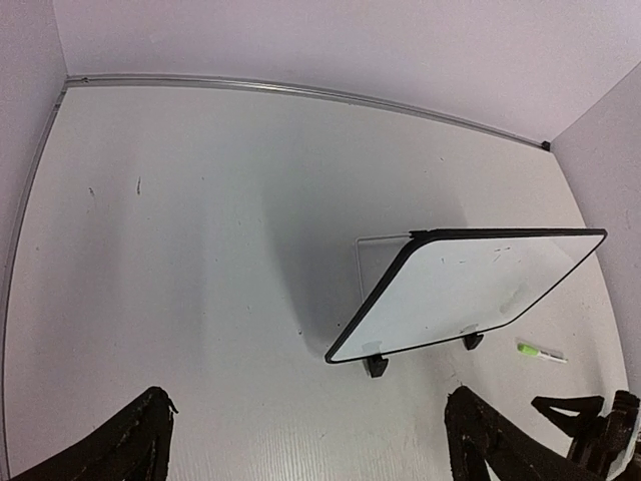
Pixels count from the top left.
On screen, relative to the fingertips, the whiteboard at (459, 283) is higher.
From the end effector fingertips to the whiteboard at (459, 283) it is 0.206 meters.
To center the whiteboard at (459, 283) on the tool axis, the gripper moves 0.120 meters right and 0.061 meters down.
